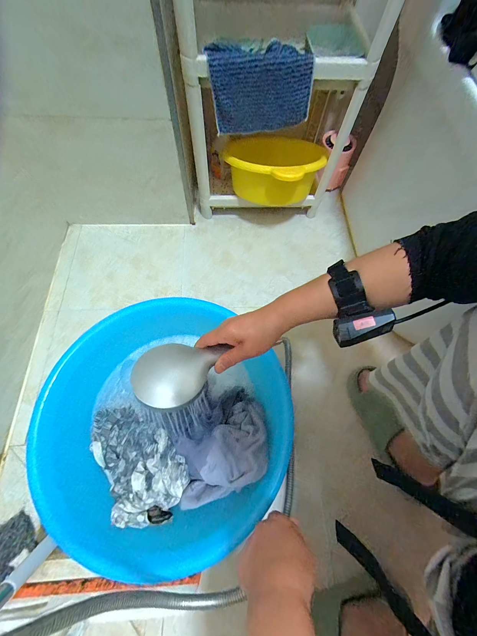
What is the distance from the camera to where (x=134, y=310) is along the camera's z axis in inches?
19.24

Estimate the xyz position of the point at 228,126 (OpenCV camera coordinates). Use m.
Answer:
(-0.021, -0.405, 0.525)

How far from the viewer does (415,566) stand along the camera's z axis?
15.62 inches

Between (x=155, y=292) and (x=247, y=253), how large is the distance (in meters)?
0.28

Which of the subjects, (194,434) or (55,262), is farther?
(55,262)

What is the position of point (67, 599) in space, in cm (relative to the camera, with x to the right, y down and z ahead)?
(-27.7, 45.6, 40.1)

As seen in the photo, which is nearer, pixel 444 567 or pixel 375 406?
pixel 444 567

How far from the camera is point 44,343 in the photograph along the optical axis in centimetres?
58.5

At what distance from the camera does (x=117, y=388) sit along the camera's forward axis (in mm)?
517

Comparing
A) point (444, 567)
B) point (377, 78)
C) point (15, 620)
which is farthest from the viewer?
point (377, 78)

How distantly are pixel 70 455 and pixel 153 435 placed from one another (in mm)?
138

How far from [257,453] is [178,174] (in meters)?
0.63

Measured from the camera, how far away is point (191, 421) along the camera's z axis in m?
0.42

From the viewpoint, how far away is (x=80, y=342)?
1.481 ft

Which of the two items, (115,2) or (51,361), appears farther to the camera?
(51,361)

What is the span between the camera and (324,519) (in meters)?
0.46

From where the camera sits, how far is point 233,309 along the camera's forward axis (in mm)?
653

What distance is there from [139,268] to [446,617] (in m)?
0.77

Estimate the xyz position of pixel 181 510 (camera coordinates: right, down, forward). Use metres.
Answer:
(-0.093, 0.314, 0.404)

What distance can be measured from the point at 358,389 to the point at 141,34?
0.73m

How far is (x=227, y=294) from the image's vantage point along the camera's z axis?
0.64 meters

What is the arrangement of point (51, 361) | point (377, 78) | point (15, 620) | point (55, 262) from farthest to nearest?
point (55, 262)
point (51, 361)
point (377, 78)
point (15, 620)

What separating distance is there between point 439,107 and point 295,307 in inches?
20.55
